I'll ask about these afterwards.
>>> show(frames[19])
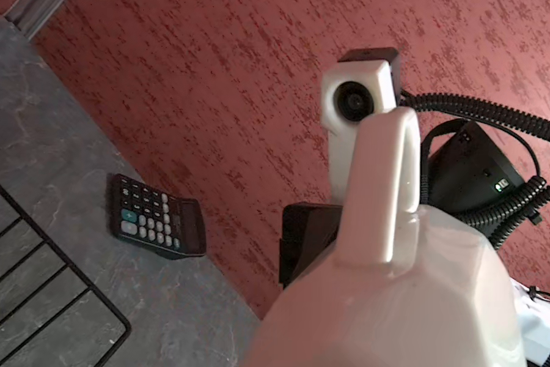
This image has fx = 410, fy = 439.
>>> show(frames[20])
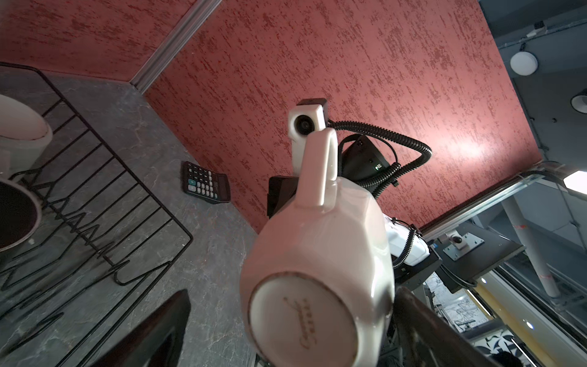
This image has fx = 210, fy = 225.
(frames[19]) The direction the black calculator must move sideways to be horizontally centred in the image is right.
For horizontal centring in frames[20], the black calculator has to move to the right.
